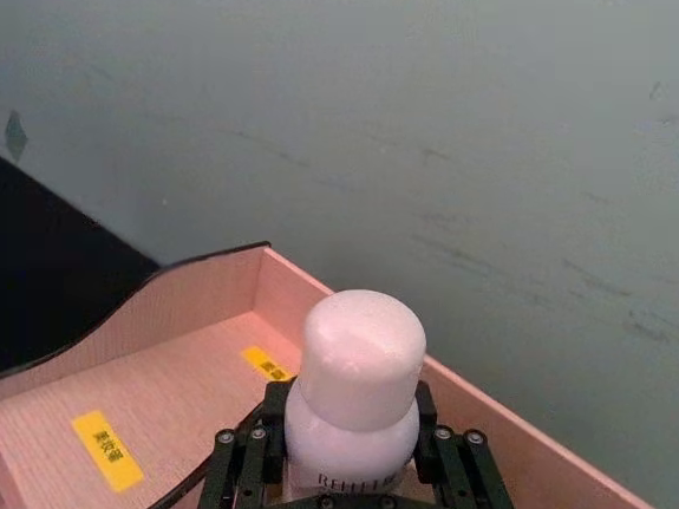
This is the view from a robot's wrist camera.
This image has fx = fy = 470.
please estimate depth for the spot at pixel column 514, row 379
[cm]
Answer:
32.4 cm
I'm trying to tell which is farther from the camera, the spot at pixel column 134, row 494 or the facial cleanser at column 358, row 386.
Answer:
The spot at pixel column 134, row 494
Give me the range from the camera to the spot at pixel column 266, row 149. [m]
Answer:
0.396 m
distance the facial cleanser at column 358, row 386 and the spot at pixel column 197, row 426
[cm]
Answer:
15.8 cm
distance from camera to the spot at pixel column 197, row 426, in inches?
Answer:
9.6 in
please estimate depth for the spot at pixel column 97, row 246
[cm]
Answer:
53.4 cm
